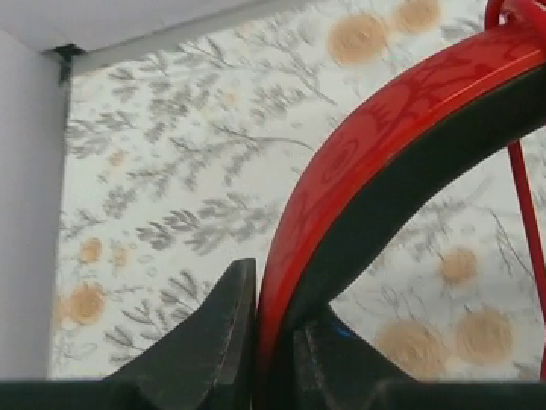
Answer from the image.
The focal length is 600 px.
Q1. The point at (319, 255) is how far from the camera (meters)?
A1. 0.105 m

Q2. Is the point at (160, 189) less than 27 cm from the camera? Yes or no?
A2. no

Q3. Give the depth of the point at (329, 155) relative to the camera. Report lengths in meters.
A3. 0.111 m

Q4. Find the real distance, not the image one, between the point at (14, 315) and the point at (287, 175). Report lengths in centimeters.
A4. 22.8 cm

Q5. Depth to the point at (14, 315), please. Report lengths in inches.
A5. 17.1 in

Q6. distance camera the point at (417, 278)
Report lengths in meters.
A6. 0.327 m

